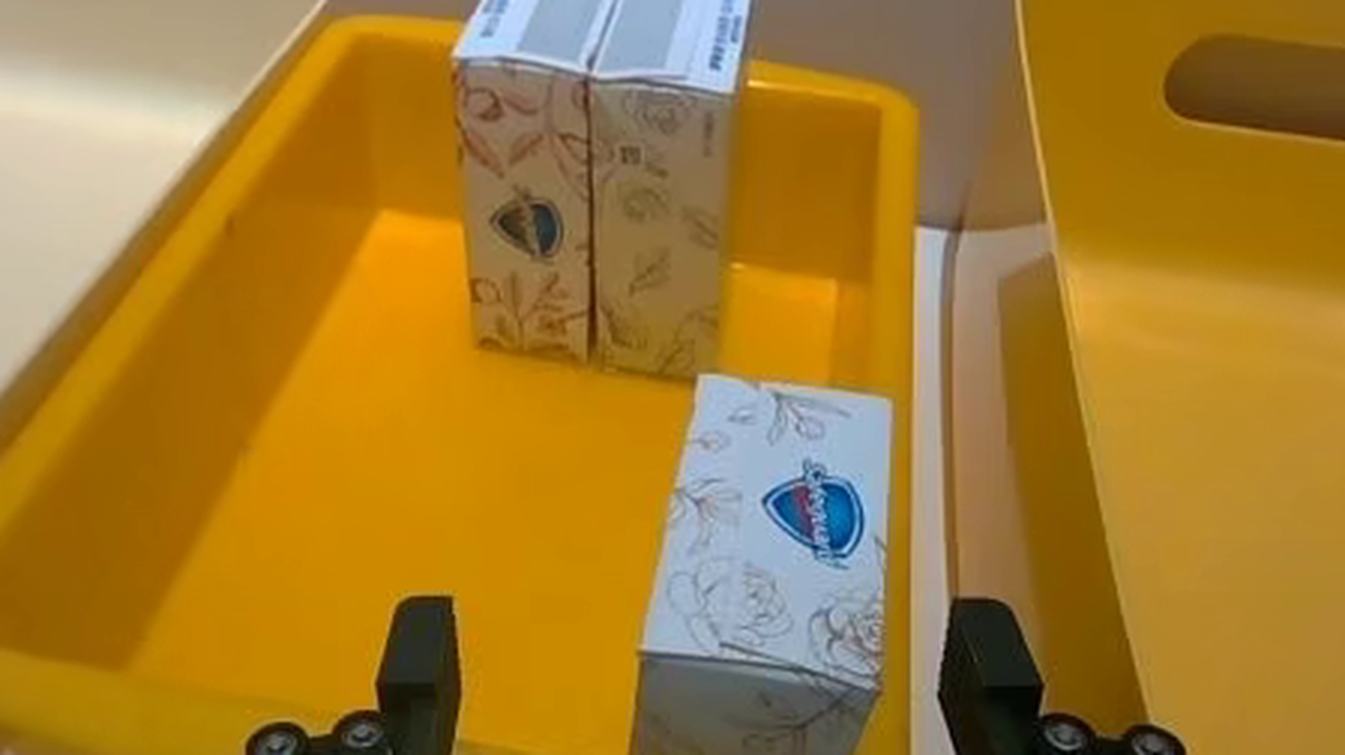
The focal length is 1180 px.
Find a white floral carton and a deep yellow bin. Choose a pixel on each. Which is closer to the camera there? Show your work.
White floral carton: pixel (762, 645), depth ≈ 17.0 cm
Deep yellow bin: pixel (283, 444), depth ≈ 32.8 cm
Compare the depths: 17.0 < 32.8
Closer to the camera: white floral carton
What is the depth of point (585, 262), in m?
0.326
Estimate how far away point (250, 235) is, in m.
0.305
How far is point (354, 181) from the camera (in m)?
0.374
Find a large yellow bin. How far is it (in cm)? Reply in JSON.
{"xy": [1289, 310], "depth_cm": 39.4}
